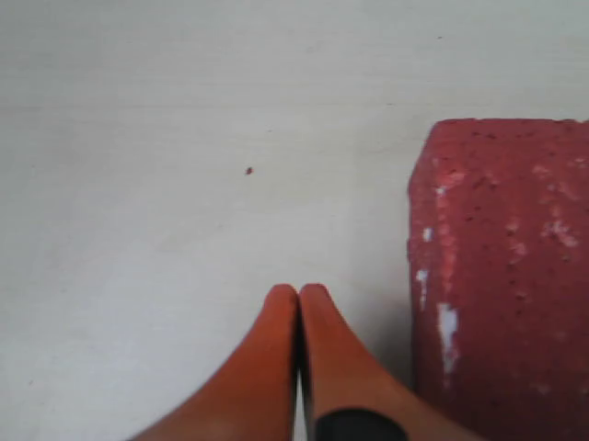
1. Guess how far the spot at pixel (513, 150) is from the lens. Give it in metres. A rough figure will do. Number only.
0.14
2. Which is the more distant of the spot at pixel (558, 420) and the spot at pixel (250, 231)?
spot at pixel (250, 231)
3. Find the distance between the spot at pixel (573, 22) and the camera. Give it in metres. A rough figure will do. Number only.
0.21
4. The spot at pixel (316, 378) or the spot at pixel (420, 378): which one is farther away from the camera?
spot at pixel (420, 378)
